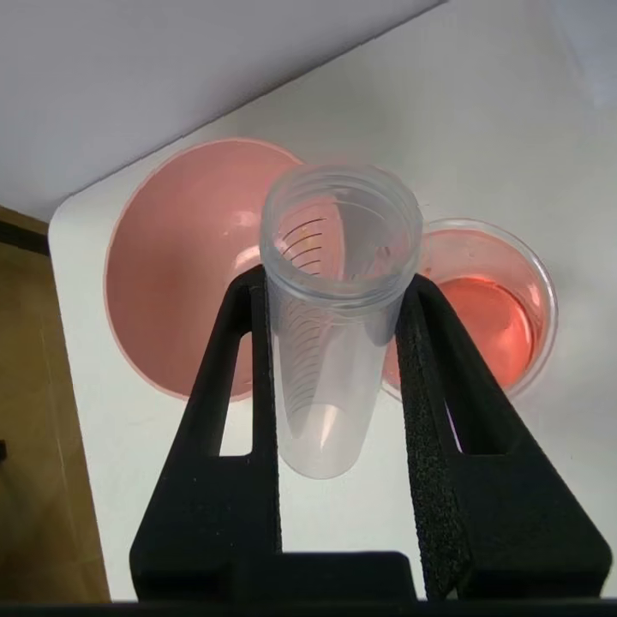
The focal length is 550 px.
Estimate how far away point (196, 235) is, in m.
0.367
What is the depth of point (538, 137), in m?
0.321
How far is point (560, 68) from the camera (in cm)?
32.2
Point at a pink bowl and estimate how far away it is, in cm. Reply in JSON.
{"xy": [183, 242], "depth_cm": 36.6}
